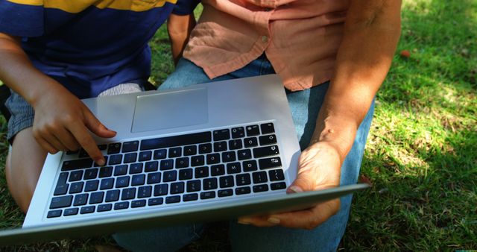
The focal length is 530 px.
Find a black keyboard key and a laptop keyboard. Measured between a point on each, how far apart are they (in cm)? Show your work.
Black keyboard key: at (176, 141), depth: about 66.2 cm
Laptop keyboard: at (170, 171), depth: about 63.4 cm
Difference in the image plane: about 3.6 cm
Depth difference = 66.2 - 63.4 = 2.8 cm
Distance = sqrt(difference in the image plane^2 + depth difference^2) = sqrt(3.6^2 + 2.8^2) = 4.6 cm
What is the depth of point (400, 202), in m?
0.887
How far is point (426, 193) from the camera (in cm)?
89.4
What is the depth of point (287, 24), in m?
0.757
